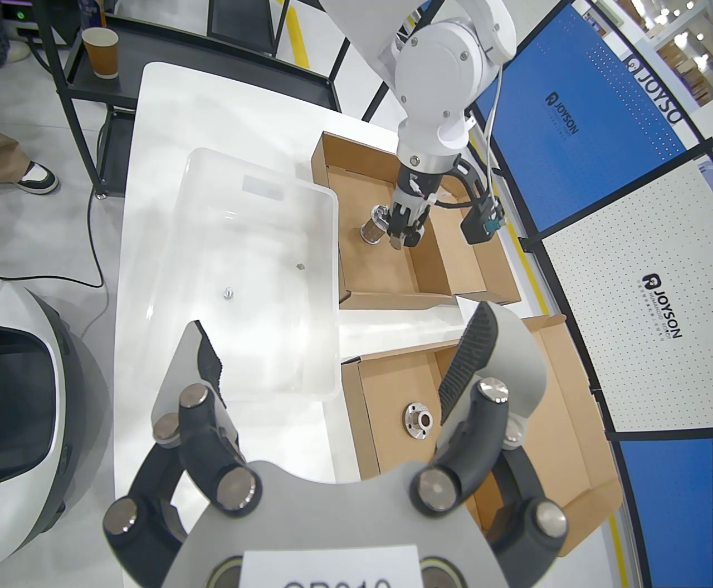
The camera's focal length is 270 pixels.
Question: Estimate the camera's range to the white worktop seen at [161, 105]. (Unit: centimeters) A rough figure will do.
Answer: 42 centimeters

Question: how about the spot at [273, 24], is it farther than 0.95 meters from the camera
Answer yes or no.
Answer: yes

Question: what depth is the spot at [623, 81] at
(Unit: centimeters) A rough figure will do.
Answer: 162 centimeters

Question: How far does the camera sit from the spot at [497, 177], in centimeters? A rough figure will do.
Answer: 229 centimeters

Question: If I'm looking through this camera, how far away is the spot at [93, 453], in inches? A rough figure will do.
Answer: 30 inches

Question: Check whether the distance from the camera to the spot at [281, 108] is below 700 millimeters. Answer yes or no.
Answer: yes

